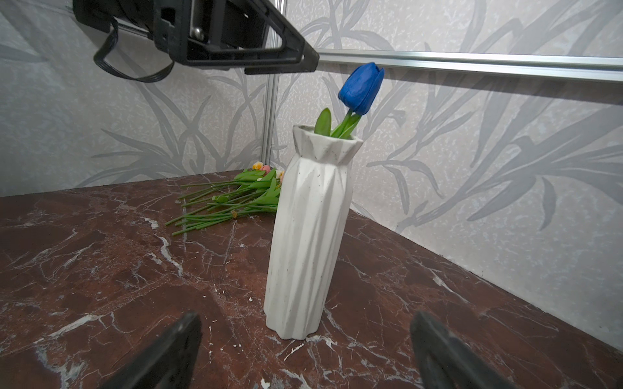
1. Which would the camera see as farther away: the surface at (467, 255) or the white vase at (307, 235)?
the surface at (467, 255)
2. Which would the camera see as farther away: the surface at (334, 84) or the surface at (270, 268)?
the surface at (334, 84)
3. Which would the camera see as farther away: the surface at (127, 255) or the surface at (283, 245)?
the surface at (127, 255)
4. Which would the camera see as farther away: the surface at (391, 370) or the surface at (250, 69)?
the surface at (391, 370)
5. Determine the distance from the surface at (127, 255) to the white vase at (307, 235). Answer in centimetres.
32.6 cm
